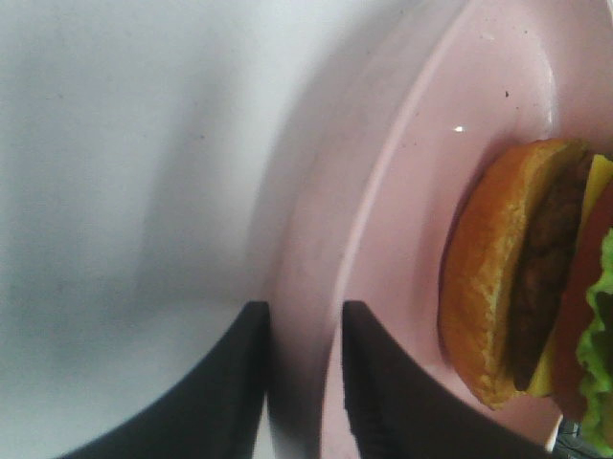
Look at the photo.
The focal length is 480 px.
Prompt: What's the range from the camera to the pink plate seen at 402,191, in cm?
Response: about 14.6 cm

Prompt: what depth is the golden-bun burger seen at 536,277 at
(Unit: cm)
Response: about 14.4 cm

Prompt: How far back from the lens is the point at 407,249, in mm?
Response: about 154 mm

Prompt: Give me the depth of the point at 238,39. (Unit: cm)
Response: about 12.7 cm

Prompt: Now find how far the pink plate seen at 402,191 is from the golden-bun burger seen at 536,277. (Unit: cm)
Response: about 4.7 cm

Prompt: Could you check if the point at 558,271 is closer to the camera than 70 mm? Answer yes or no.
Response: no

